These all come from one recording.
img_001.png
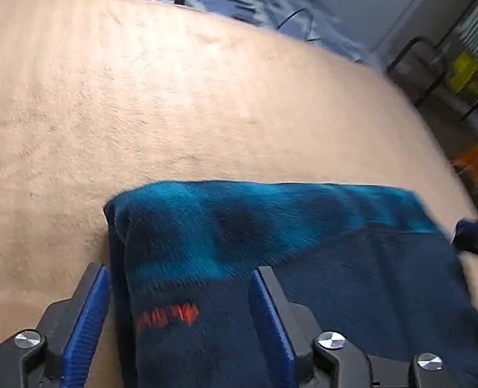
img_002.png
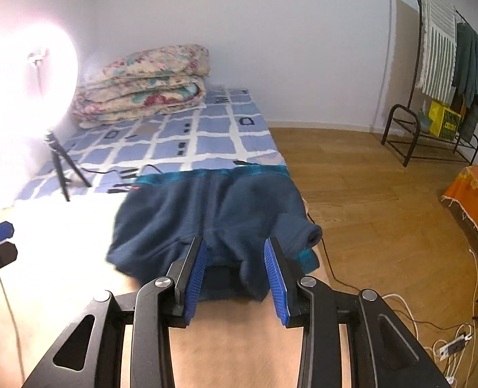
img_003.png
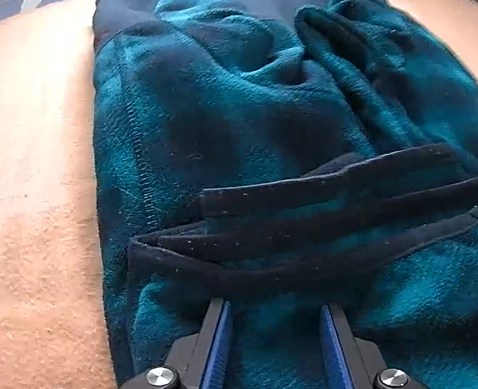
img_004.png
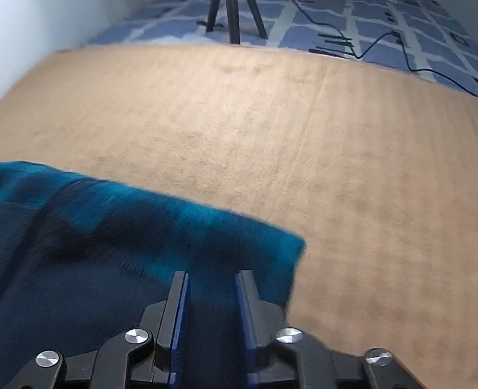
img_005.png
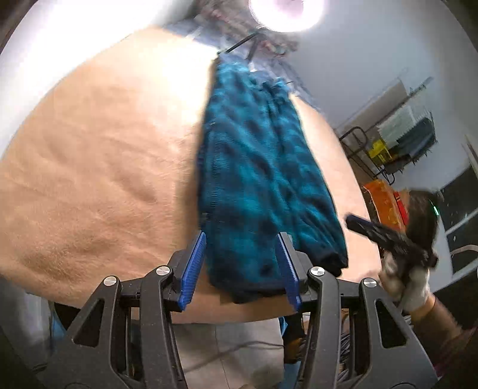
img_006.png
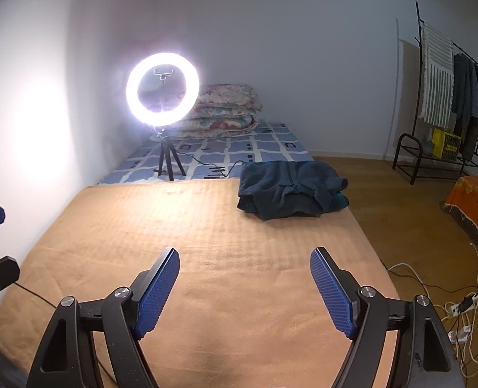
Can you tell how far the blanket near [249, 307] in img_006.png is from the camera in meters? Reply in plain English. Roughly 0.317 metres.
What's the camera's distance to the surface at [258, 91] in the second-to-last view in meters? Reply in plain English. It's 0.410 metres away.
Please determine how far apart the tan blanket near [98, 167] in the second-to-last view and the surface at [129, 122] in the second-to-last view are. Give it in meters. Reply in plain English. The distance is about 0.092 metres.
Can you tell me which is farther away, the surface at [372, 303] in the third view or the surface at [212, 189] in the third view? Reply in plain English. I'd go with the surface at [212, 189] in the third view.
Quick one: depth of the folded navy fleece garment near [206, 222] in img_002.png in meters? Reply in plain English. Roughly 0.288 metres.
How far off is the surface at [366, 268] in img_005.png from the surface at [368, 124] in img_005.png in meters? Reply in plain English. About 2.518 metres.
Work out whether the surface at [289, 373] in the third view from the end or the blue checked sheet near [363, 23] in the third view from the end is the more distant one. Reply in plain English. Probably the blue checked sheet near [363, 23] in the third view from the end.
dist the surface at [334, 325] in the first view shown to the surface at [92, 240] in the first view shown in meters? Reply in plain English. I'd say 0.143 metres.
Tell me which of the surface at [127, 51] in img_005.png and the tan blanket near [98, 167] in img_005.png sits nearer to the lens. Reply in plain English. The tan blanket near [98, 167] in img_005.png is closer.
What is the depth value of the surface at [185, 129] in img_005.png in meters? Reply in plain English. The depth is 0.290 metres.
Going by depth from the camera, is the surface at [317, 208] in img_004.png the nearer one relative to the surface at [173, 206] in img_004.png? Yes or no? No.
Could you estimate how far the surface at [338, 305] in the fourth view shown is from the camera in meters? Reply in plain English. 0.189 metres from the camera.
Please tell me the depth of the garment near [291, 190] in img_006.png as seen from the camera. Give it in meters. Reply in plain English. It's roughly 0.512 metres from the lens.
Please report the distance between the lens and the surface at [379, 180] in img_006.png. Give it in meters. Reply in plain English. I'd say 1.377 metres.
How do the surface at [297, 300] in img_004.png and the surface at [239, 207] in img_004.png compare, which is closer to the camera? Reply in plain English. The surface at [297, 300] in img_004.png is nearer.
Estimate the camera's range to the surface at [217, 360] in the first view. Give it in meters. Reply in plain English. Roughly 0.111 metres from the viewpoint.
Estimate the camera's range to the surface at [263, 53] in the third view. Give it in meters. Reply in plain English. 0.187 metres from the camera.
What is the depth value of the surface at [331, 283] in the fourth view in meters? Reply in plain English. About 0.200 metres.
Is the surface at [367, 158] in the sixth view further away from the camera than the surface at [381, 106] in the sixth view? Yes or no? Yes.
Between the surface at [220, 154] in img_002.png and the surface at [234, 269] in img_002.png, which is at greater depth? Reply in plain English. I'd go with the surface at [220, 154] in img_002.png.
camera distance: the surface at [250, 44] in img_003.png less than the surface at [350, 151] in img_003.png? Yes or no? No.
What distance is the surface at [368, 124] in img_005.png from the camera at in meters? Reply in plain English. It's 2.067 metres away.
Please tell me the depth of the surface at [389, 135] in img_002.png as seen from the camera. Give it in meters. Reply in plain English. About 1.440 metres.
